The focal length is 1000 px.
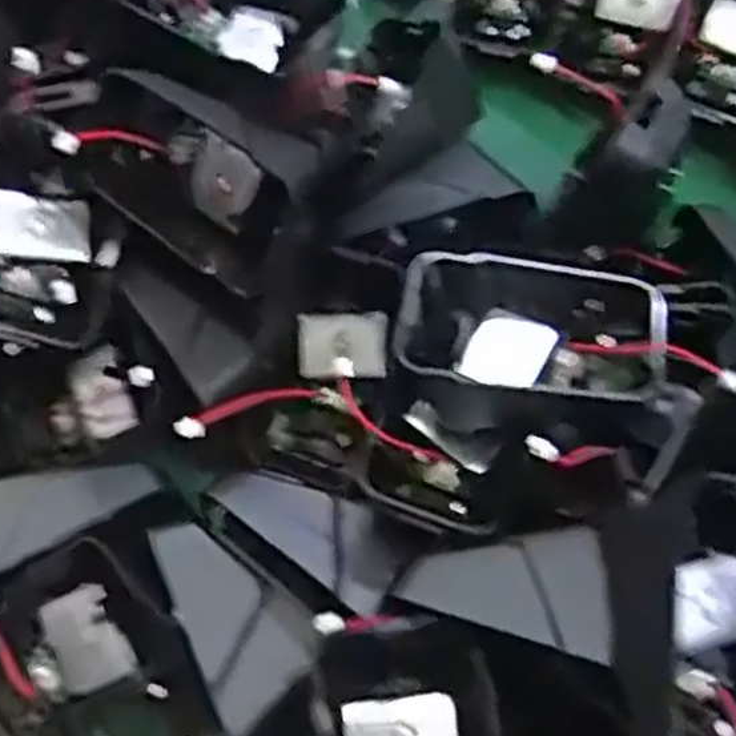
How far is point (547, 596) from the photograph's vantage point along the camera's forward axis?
9.89 inches

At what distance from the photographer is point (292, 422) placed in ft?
1.046

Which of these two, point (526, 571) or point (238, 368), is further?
point (238, 368)

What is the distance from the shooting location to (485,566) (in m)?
0.262

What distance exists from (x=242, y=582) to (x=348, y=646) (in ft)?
0.136

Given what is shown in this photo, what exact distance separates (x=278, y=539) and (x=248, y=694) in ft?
0.136

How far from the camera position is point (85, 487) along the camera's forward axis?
11.58 inches

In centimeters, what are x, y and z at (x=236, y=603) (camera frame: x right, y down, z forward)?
(-3.6, 6.5, 27.9)

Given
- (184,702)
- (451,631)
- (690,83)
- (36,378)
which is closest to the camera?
(451,631)

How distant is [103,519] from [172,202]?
96mm

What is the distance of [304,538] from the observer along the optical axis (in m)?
0.283

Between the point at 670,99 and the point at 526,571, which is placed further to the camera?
the point at 670,99

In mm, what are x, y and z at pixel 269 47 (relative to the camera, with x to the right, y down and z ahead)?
(-31, -101, 316)

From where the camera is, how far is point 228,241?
0.993ft

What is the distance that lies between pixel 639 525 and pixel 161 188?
0.561ft

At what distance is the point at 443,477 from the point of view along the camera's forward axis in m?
0.291

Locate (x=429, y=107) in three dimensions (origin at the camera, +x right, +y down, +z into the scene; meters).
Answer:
(0.021, -0.088, 0.336)

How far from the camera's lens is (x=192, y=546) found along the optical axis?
0.941 ft

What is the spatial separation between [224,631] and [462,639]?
66 millimetres

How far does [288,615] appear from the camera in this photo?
27.8cm

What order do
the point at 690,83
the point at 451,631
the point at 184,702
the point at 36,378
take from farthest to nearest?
1. the point at 690,83
2. the point at 36,378
3. the point at 184,702
4. the point at 451,631

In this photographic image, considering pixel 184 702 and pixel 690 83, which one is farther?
pixel 690 83

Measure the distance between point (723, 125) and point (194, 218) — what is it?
0.200 meters
